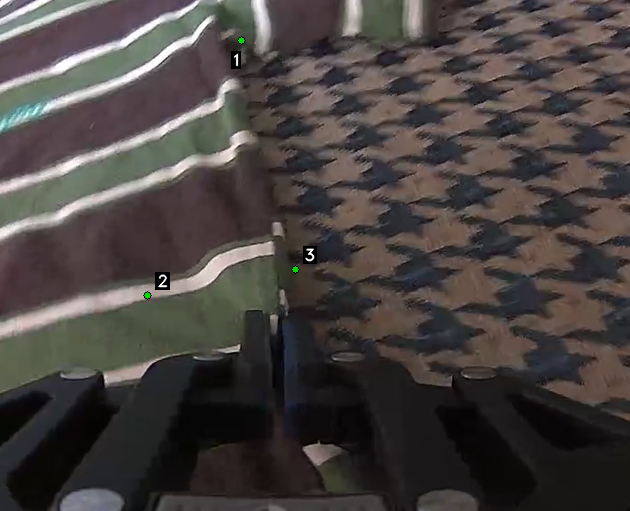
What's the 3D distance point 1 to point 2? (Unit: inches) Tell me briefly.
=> Roughly 5.3 inches.
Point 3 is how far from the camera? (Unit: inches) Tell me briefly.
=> 7.4 inches, roughly.
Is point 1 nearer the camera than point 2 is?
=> no
